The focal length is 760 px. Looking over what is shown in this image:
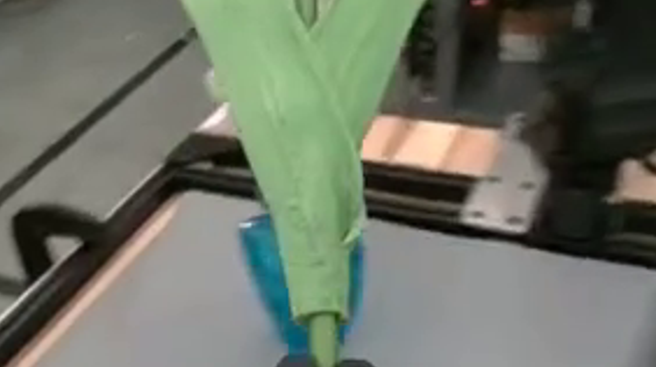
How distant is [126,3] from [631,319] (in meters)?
3.568

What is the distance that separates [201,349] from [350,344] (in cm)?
10.8

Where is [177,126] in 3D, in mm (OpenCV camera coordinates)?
(-542, -201, 2695)

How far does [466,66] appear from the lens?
222.6cm

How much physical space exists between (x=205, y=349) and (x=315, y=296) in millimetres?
453

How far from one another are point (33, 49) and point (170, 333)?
10.242 feet

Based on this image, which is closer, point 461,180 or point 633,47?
point 633,47

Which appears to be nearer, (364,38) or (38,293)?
(364,38)

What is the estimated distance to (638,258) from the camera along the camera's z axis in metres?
0.587

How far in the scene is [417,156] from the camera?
2.406 feet

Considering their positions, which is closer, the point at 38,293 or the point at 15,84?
the point at 38,293

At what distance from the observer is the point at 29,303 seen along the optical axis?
572 mm

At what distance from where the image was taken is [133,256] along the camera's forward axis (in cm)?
63.8

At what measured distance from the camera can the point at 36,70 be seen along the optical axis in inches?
125.01

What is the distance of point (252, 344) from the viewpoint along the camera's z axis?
0.539 metres

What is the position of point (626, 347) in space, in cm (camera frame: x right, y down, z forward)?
(19.9, 11.1, 51.5)

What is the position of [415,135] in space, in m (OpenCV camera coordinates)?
(0.083, -0.045, 0.764)

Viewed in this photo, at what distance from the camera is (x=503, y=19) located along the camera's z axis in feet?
7.702

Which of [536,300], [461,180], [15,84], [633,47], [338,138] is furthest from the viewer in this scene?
[15,84]

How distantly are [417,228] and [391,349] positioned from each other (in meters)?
0.142

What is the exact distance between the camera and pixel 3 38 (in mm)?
3502

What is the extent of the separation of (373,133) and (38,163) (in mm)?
2039

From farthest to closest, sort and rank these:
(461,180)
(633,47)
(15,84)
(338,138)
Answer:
(15,84)
(461,180)
(633,47)
(338,138)
